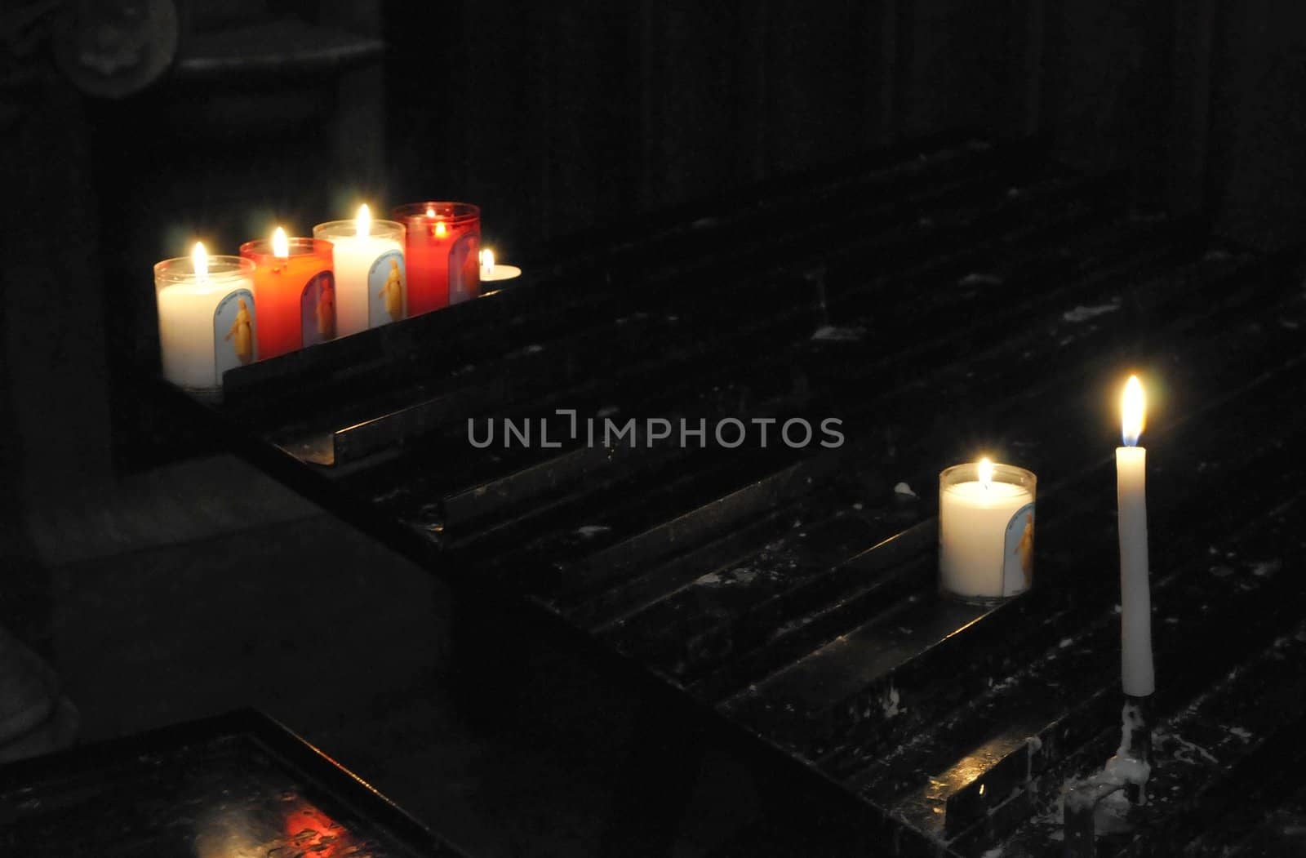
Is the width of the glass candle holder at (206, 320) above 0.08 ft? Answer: yes
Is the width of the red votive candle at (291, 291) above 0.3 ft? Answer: no
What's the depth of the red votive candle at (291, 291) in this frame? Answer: 5.3 ft from the camera.
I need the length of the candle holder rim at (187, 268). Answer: I'd say 0.2 ft.
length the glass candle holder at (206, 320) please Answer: around 0.3 ft
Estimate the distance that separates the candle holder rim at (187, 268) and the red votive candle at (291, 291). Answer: Approximately 0.2 ft.
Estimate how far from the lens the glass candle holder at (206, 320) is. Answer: Its depth is about 5.1 ft.
